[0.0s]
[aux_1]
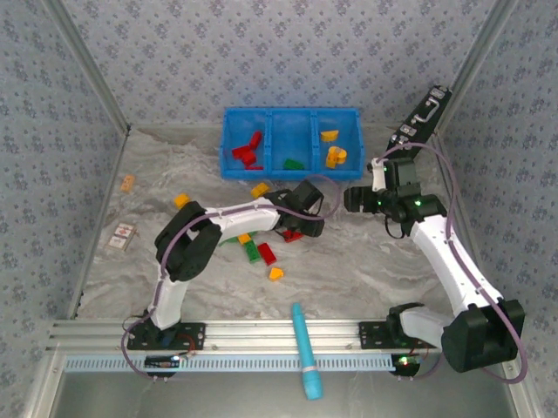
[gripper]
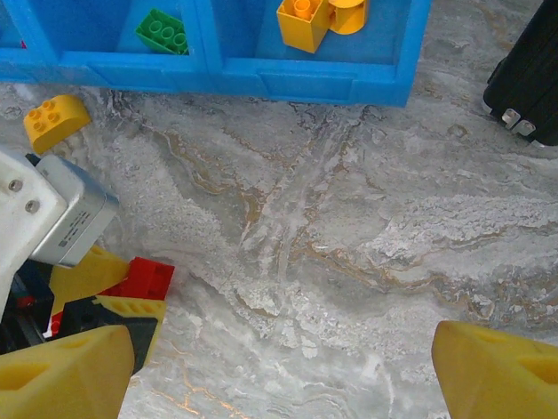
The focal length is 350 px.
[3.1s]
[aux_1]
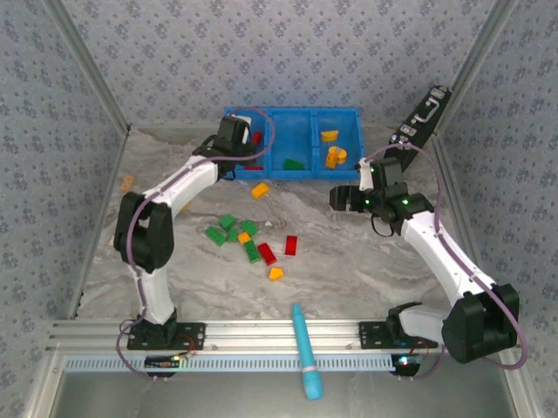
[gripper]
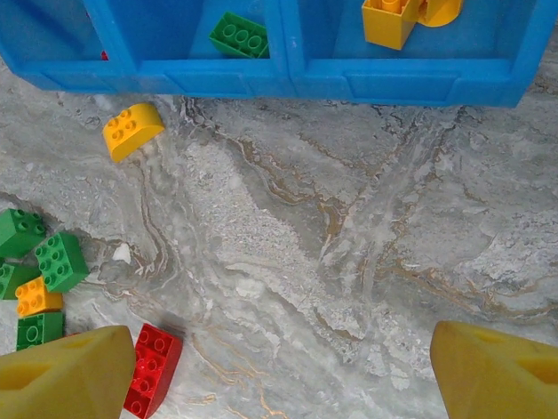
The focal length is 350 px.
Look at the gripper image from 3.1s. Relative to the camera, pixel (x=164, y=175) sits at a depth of 333 mm.
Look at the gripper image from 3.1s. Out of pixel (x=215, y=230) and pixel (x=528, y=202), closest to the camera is pixel (x=528, y=202).
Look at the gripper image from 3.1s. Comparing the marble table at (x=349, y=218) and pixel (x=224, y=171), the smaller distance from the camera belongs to the marble table at (x=349, y=218).
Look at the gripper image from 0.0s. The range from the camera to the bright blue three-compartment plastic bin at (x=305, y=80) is 258 mm.
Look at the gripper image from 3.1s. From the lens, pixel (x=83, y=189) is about 360 mm away.
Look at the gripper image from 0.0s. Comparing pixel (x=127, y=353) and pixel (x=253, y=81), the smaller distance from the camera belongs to pixel (x=127, y=353).
